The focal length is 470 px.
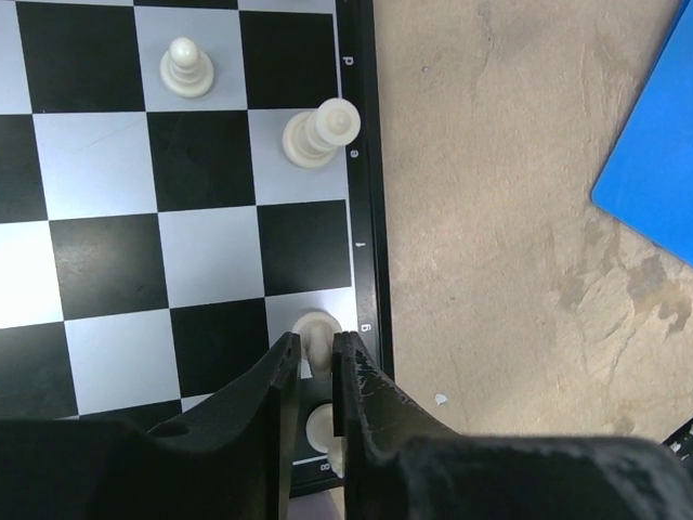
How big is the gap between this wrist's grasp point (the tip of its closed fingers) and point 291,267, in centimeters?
3.1

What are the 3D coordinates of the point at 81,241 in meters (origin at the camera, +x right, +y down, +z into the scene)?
(-0.082, -0.006, 0.144)

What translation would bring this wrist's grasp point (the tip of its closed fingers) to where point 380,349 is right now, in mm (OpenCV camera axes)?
(20, 8, 29)

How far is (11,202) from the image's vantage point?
13.8cm

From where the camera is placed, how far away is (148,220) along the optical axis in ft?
0.49

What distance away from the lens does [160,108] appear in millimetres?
147

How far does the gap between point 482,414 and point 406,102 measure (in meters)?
0.14

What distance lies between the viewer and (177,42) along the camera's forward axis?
0.12 meters

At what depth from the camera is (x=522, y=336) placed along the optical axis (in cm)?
21.3

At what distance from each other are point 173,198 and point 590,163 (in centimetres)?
18.2

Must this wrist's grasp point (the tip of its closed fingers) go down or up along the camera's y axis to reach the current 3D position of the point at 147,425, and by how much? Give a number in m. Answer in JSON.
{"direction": "down", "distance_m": 0.029}

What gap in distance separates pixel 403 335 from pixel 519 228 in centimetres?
7.1

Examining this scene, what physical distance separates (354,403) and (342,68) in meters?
0.12

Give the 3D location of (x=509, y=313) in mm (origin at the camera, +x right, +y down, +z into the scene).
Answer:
(74, 24, 210)

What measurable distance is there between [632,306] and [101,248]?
236 mm

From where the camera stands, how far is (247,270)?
0.522 feet

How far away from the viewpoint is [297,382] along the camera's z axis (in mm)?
119

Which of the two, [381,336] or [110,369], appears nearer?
[110,369]

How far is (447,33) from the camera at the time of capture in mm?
188

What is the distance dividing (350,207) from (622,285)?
0.490 feet

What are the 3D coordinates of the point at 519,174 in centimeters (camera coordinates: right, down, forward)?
(7.6, -3.7, 20.4)

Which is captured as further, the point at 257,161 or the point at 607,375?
the point at 607,375

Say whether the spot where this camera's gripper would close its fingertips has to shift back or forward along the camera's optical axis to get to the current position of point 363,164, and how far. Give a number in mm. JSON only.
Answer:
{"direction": "forward", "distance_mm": 19}

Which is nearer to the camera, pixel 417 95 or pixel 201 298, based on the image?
pixel 201 298

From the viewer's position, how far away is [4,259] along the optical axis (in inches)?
5.46

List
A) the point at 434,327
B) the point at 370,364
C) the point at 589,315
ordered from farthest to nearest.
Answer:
the point at 589,315, the point at 434,327, the point at 370,364

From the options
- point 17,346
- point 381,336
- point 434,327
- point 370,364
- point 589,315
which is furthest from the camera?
point 589,315
